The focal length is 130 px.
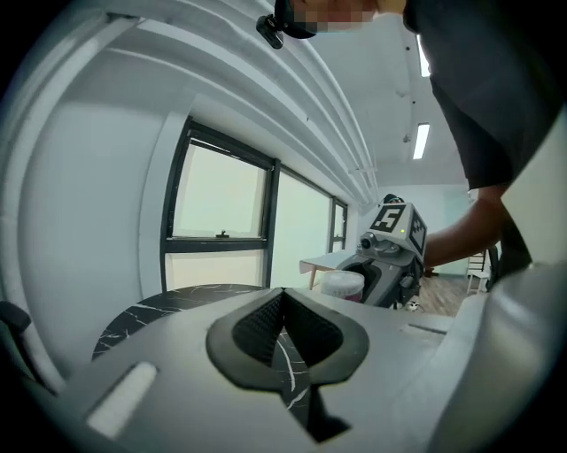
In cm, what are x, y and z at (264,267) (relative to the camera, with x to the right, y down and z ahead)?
(-18.5, 43.1, 130.6)

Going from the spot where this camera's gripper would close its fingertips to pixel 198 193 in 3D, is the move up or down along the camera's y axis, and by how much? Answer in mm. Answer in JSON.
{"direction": "up", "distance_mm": 289}

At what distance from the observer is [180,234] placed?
32.04 inches

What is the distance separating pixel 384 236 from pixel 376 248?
0.021m

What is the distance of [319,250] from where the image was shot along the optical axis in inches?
89.56

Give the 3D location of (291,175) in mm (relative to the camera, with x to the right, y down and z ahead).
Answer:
(101, -615, 1606)

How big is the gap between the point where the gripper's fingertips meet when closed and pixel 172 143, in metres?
0.776

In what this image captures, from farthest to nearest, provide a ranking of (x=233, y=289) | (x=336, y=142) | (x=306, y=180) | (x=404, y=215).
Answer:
(x=306, y=180), (x=336, y=142), (x=233, y=289), (x=404, y=215)

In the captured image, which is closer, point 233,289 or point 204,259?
point 233,289

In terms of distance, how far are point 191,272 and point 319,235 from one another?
6.294 feet

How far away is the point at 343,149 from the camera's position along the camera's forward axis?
1.340 metres

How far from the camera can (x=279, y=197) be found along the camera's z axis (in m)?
1.498

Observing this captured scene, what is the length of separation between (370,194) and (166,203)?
11.874 ft

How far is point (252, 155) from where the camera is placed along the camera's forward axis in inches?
44.61

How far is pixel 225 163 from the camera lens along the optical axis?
1.002 meters

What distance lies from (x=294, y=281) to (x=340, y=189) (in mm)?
1652

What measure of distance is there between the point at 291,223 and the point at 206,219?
990 mm

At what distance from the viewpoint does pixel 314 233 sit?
213.5 centimetres

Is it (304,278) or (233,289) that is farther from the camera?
(304,278)

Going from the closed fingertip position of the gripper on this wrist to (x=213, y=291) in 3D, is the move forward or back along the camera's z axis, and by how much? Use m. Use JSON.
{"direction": "forward", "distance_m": 0.487}

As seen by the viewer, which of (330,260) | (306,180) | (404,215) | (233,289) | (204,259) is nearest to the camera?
(404,215)

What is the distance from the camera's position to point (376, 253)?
0.578 ft

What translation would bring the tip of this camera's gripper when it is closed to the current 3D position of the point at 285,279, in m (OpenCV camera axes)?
(0.028, 0.639, 1.524)

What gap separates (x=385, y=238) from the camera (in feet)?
0.547

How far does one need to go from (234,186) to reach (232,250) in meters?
0.552

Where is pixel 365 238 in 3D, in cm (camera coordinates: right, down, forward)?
(13.3, 2.2, 19.5)
